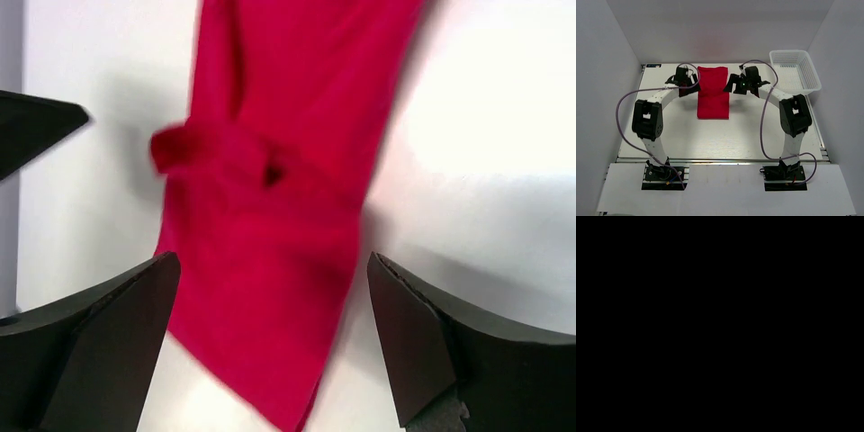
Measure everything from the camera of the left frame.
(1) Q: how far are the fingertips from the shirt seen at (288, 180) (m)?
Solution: 0.10 m.
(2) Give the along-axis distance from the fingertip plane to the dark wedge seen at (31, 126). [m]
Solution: The dark wedge seen at (31, 126) is 0.09 m ahead.
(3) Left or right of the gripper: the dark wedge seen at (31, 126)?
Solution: Left, that's it.
